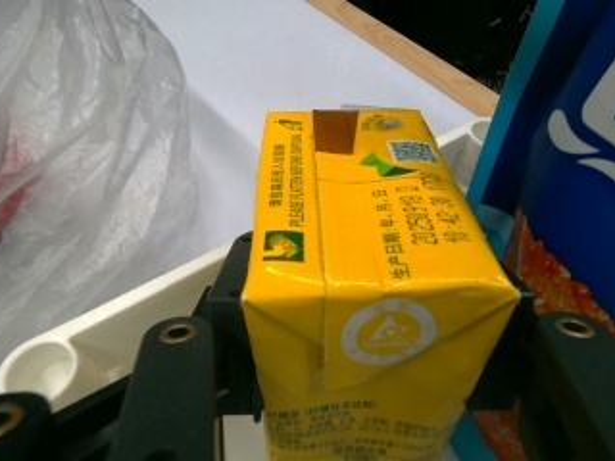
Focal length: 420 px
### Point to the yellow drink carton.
(371,279)

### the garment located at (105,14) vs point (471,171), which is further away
Not in view.

